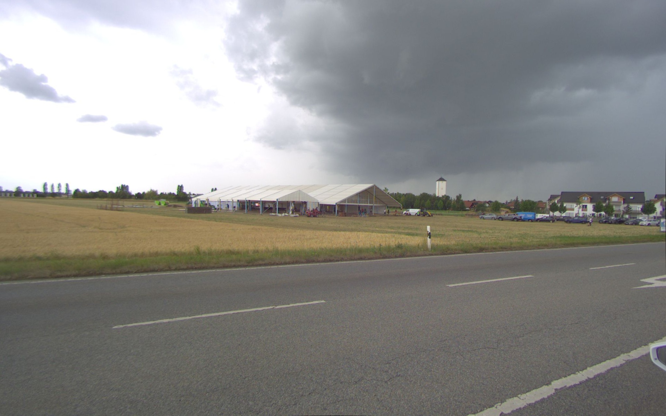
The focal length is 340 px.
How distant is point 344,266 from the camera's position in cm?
913

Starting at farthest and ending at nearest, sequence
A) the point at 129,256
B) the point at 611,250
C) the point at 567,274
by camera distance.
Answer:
the point at 611,250, the point at 129,256, the point at 567,274

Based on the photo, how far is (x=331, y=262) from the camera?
32.1 feet

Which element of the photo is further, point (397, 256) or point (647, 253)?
point (647, 253)

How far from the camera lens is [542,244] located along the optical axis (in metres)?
16.7

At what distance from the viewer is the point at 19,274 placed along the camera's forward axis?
7096 millimetres

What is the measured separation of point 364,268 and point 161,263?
5121mm

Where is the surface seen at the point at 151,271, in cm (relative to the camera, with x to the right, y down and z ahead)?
(-422, 135, 783)

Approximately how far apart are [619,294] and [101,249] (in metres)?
13.7

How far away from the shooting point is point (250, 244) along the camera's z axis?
13.2 meters

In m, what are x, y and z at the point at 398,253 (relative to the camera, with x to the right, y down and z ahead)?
(2.20, 1.46, 11.91)

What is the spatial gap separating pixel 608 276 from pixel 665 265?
3.98m

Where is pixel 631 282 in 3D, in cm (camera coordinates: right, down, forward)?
(674, 157, 778)

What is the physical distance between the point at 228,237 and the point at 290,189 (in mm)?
55369

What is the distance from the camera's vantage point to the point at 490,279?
769cm

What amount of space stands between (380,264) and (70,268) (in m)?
7.49

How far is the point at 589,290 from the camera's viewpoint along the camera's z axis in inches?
267

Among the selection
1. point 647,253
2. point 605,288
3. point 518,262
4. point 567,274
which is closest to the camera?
point 605,288

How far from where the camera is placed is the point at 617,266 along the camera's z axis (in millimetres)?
10064

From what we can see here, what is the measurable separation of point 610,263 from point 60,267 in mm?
15033

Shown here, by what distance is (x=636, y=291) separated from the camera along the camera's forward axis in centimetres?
685

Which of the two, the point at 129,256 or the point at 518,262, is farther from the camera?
the point at 518,262

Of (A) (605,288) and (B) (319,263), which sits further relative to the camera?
(B) (319,263)
